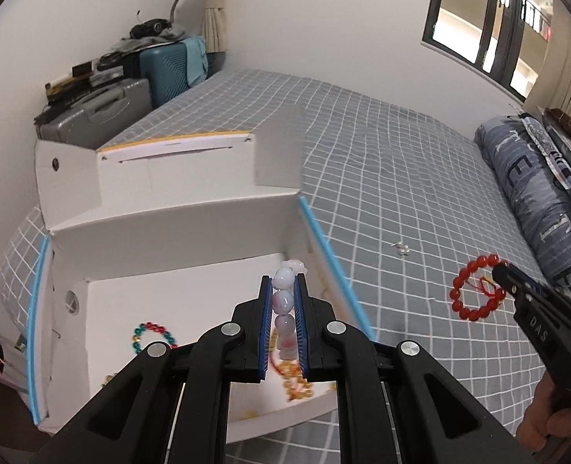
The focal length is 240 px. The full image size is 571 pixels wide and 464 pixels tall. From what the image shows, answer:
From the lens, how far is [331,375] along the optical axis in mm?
64

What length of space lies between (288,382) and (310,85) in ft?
3.628

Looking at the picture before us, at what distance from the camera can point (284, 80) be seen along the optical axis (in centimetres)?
95.2

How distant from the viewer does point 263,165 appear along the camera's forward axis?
438mm

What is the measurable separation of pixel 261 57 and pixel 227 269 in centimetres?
113.9

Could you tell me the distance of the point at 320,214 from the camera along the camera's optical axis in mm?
455

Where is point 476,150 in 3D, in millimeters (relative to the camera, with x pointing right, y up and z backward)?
(969, 402, -870)

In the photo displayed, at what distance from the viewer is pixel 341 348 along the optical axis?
68 millimetres

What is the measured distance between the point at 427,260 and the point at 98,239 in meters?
0.544

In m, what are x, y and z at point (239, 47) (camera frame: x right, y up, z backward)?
(-0.234, 0.953, -0.954)

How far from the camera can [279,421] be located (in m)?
0.160

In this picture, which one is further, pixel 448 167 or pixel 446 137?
pixel 446 137

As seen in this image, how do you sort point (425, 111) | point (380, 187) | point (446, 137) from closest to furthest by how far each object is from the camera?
point (380, 187) < point (446, 137) < point (425, 111)

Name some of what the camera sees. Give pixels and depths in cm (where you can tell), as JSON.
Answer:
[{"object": "white box", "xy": [159, 295], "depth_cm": 29.1}, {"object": "pale pink bead bracelet", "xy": [284, 302]}, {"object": "red-and-green bead bracelet", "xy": [152, 332]}, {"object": "gold chain", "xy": [295, 380]}]

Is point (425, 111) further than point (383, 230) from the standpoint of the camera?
Yes

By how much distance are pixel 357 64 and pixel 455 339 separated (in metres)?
1.142

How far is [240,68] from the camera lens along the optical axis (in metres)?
1.044

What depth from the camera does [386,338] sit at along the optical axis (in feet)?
0.981
